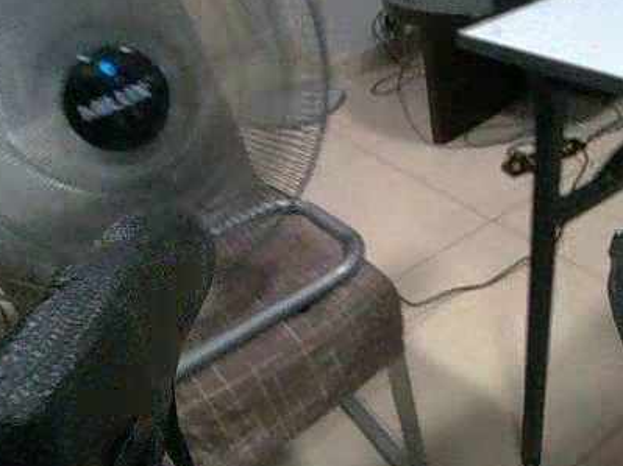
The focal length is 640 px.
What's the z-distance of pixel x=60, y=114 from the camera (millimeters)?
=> 559 mm.
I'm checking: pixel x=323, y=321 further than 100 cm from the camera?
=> No.
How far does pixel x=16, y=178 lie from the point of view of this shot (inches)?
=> 22.5 in.
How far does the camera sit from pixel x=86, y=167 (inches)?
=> 22.9 in.
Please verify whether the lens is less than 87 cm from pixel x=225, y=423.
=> Yes.
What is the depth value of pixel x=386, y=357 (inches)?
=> 30.1 in.
